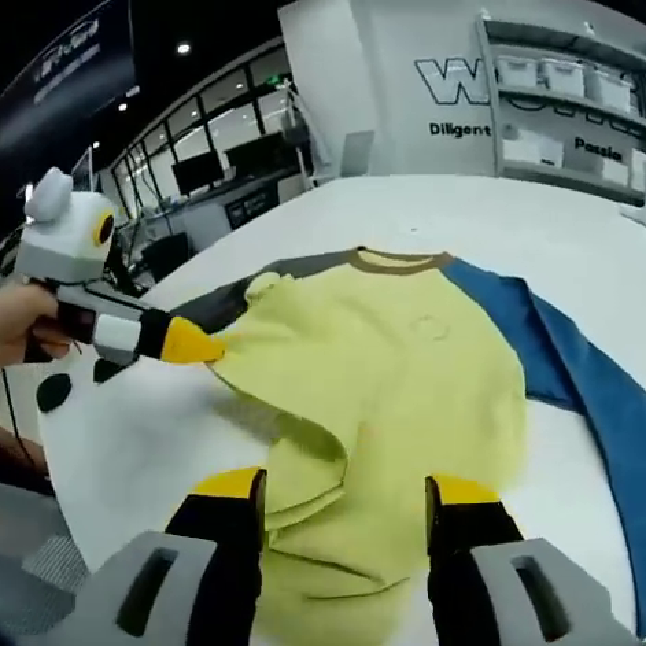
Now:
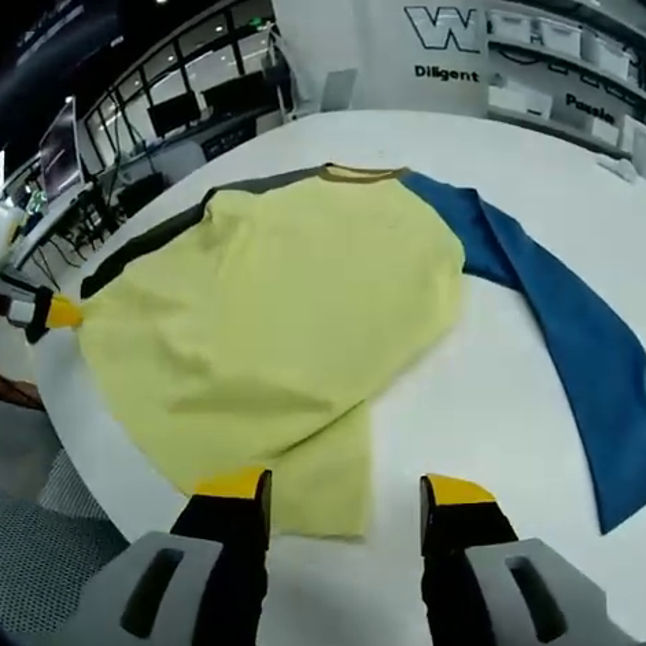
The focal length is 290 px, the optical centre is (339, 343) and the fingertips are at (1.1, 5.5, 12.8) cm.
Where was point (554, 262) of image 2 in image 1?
[611, 366]
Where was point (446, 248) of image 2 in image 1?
[503, 364]
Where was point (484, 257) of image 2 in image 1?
[543, 371]
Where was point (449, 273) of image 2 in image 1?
[510, 401]
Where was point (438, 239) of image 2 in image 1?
[492, 350]
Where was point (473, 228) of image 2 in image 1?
[527, 332]
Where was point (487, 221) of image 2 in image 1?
[542, 323]
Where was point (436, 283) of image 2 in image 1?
[497, 417]
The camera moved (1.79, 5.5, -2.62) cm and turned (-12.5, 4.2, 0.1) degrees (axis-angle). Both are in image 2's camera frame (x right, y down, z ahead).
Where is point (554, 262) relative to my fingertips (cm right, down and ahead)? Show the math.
In image 1: (611, 366)
Lens distortion: too large to triangulate
Depth ≈ 20.2 cm
Right of the camera ≈ 19.4 cm
Down from the camera ≈ -7.3 cm
From the fingertips = (right, down, depth) - fingertips = (19.4, -7.3, 20.2) - (1.1, 5.5, 12.8) = (18.3, -12.8, 7.4) cm
Would the fingertips close on that exact spot? no
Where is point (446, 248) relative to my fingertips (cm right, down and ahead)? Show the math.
In image 1: (503, 364)
Lens distortion: too large to triangulate
Depth ≈ 22.4 cm
Right of the camera ≈ 9.0 cm
Down from the camera ≈ -8.0 cm
From the fingertips = (right, down, depth) - fingertips = (9.0, -8.0, 22.4) - (1.1, 5.5, 12.8) = (7.9, -13.5, 9.6) cm
Would the fingertips close on that exact spot? no
